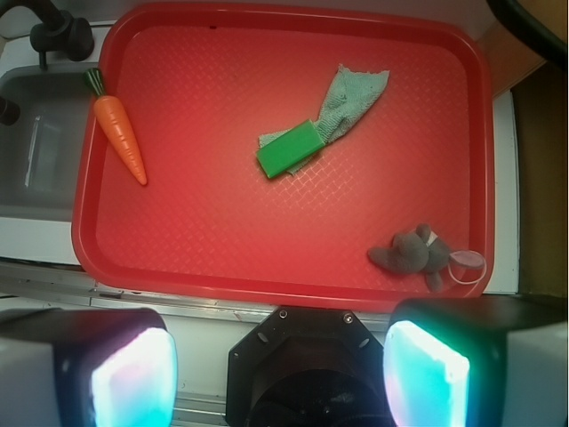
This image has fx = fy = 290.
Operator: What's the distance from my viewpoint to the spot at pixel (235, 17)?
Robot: 320 millimeters.
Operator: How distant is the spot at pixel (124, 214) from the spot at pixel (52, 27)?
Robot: 220 millimeters.
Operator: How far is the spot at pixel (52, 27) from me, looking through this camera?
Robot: 287 millimeters.
